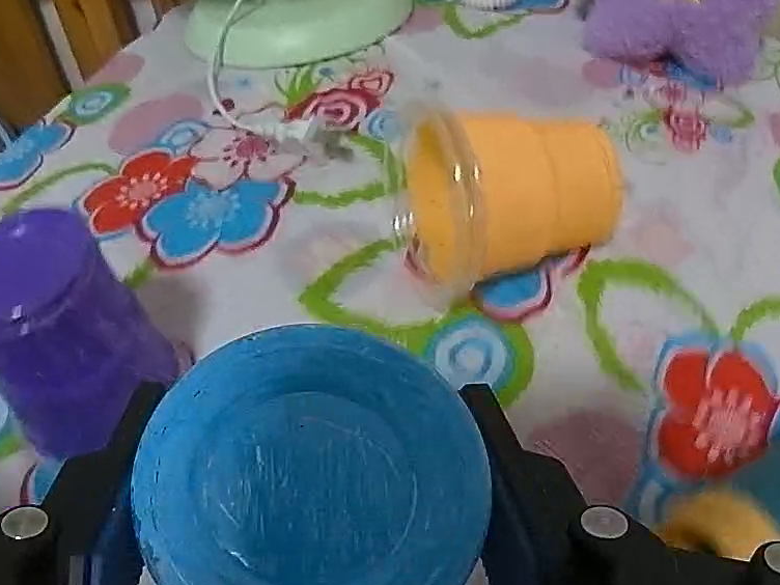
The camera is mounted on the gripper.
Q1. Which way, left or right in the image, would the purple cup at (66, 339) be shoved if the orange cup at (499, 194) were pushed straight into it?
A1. left

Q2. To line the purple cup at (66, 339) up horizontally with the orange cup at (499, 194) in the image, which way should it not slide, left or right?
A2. left

